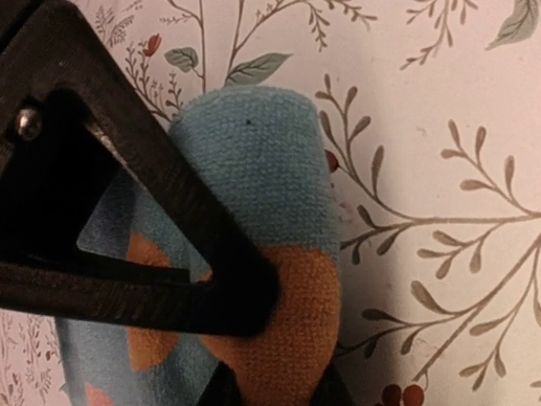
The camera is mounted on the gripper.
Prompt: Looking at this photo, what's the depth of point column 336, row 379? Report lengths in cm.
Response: 7.8 cm

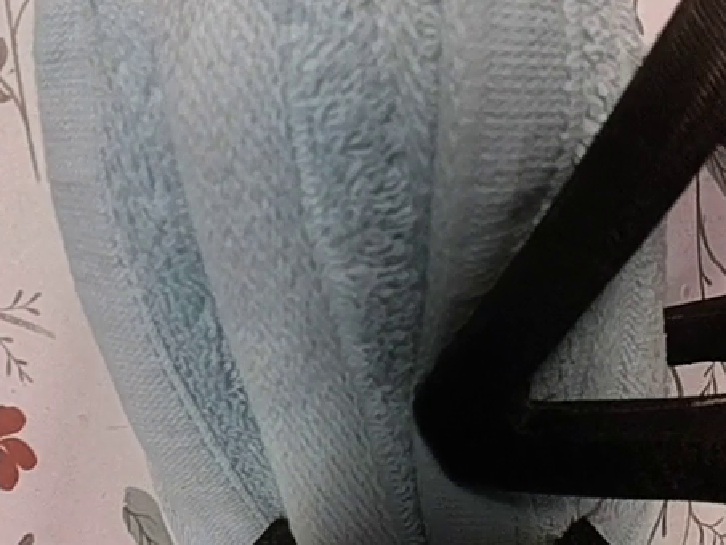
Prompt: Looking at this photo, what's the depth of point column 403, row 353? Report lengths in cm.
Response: 7.0 cm

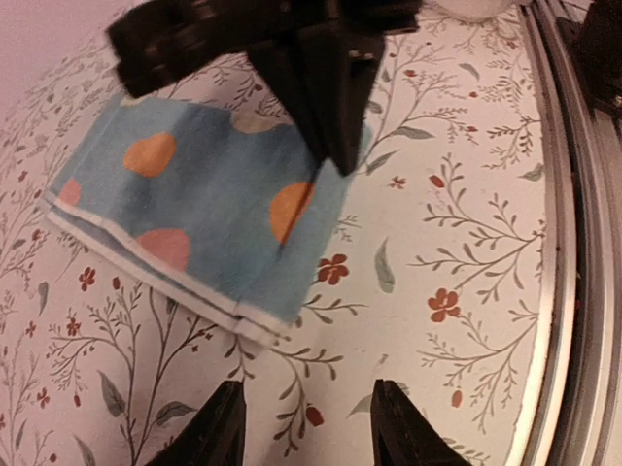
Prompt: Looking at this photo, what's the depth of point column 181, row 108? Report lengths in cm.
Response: 25.7 cm

